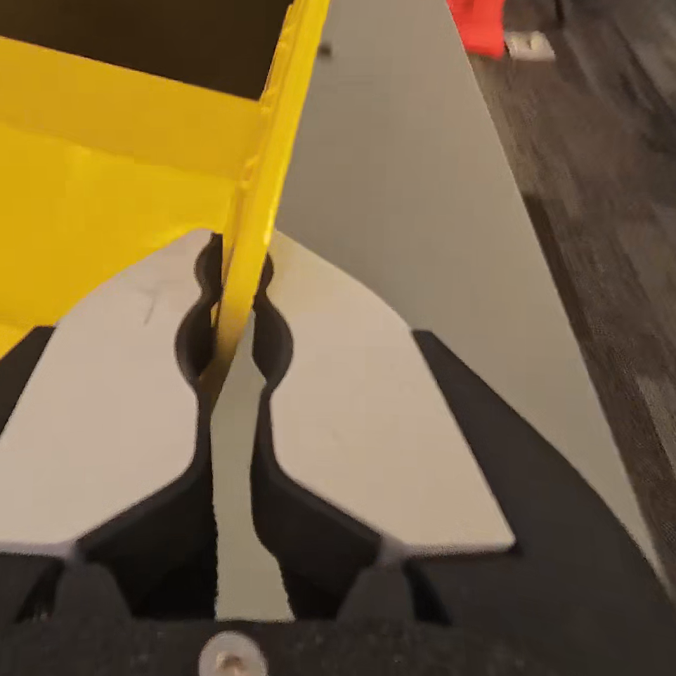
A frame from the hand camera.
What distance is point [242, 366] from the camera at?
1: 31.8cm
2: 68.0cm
1

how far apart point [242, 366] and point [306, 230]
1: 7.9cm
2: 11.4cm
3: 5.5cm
2

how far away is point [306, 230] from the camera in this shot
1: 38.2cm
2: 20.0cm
1

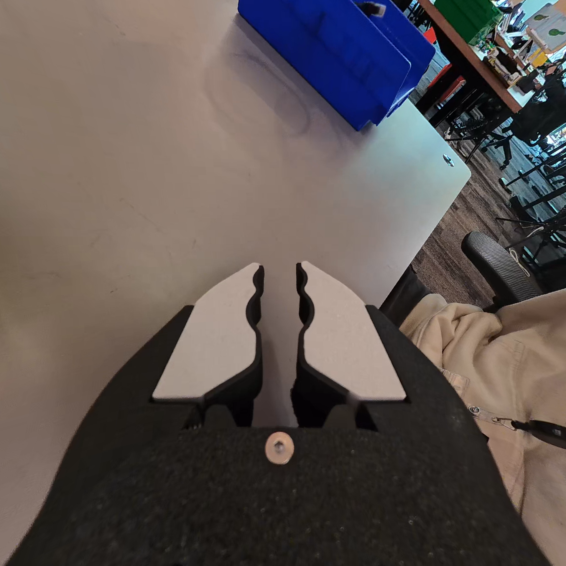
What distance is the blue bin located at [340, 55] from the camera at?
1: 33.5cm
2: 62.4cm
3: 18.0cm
1

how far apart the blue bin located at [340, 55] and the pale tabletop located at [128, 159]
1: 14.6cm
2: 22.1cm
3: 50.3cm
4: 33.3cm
4

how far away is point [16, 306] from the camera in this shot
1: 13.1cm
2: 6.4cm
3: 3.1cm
1

